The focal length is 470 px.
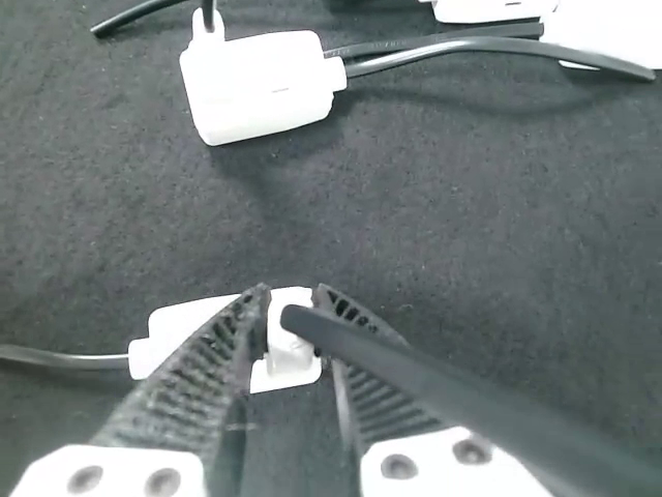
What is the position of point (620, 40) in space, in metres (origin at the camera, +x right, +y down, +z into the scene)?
(0.109, -0.074, 0.173)

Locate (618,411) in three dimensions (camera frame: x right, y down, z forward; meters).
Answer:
(0.096, 0.056, 0.155)

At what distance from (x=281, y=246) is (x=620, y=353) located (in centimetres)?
12.1

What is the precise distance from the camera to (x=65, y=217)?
16.8 centimetres

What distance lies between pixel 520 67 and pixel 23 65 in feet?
0.632

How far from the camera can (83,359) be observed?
0.513ft

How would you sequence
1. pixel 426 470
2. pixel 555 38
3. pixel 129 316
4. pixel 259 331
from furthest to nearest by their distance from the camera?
pixel 555 38
pixel 129 316
pixel 259 331
pixel 426 470

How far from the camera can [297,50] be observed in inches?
6.36

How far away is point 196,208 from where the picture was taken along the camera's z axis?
0.169 metres

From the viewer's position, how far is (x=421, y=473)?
0.234 feet

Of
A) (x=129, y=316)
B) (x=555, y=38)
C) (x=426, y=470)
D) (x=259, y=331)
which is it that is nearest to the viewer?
(x=426, y=470)

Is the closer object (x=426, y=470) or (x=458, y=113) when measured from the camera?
(x=426, y=470)

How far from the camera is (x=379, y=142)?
6.94 inches

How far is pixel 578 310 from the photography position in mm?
163

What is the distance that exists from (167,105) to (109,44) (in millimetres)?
36

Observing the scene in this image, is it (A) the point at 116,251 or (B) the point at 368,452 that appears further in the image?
(A) the point at 116,251

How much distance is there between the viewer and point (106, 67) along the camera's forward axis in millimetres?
182

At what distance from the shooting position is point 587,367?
0.519ft

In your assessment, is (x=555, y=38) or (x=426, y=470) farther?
(x=555, y=38)

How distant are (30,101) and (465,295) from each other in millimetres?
176

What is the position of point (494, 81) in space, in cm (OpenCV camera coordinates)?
(6.6, -6.2, 18.3)

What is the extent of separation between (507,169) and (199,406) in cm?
13.9
